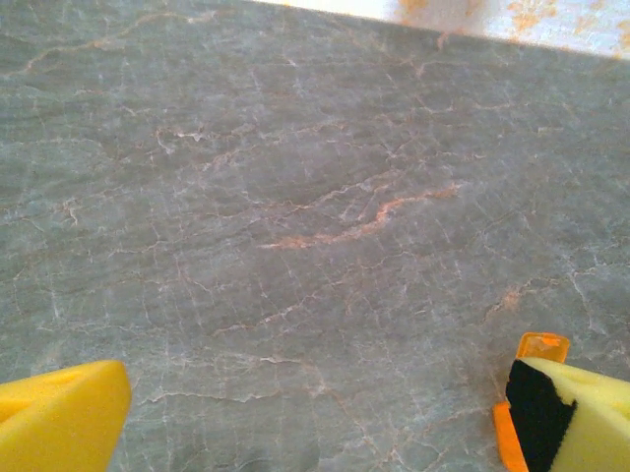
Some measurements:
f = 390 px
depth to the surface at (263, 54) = 39 cm.
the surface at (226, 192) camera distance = 29 cm.
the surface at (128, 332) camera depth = 23 cm.
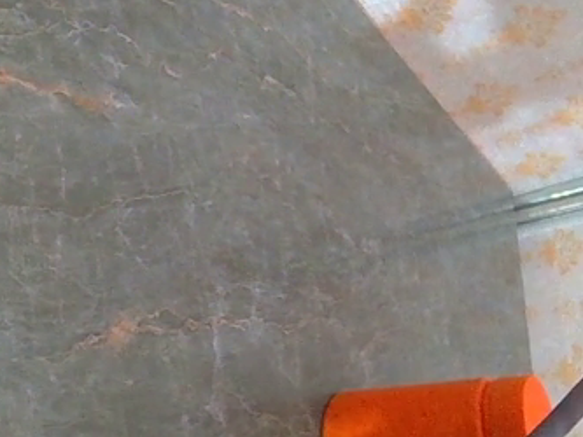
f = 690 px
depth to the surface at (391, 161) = 56 cm.
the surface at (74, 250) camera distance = 27 cm.
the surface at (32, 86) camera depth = 27 cm.
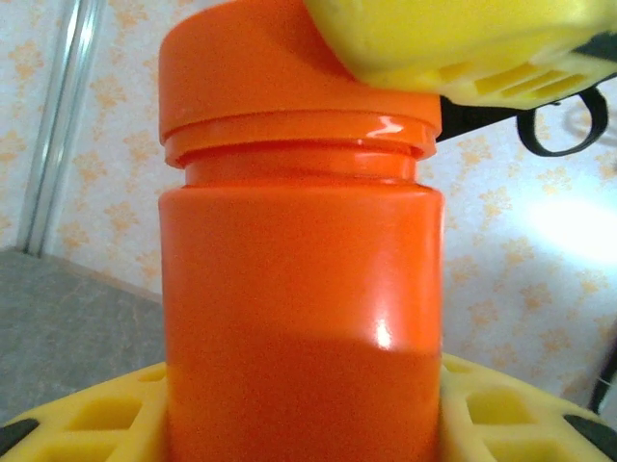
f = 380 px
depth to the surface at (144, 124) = 60 cm.
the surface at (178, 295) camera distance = 6 cm.
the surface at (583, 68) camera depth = 6 cm.
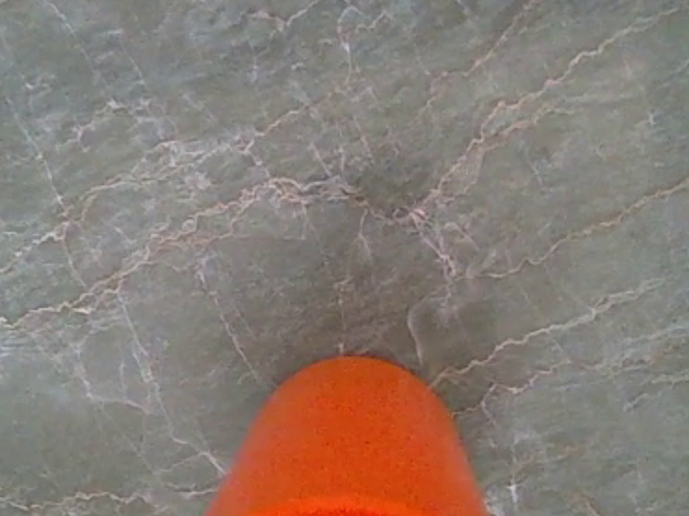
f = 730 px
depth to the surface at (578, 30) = 17 cm.
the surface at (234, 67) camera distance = 17 cm.
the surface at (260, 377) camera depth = 18 cm.
